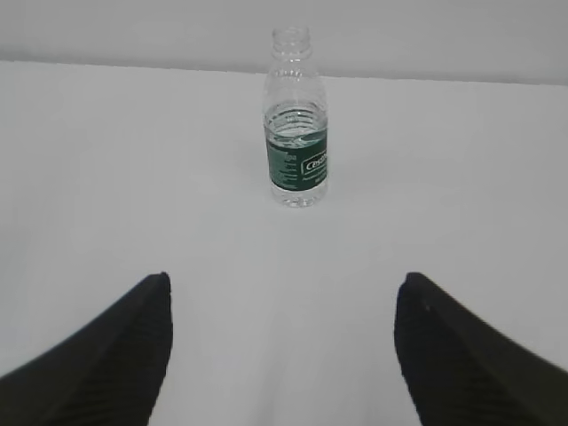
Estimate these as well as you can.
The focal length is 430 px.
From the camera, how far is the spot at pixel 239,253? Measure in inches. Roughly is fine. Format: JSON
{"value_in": 16}
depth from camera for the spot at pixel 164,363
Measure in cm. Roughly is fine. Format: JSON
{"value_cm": 11}
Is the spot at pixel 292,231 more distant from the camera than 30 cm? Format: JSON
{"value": true}
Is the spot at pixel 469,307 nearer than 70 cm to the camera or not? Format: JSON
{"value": true}
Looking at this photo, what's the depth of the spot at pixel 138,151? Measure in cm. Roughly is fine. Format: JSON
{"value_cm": 52}
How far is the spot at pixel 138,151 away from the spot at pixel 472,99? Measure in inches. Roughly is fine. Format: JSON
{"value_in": 17}
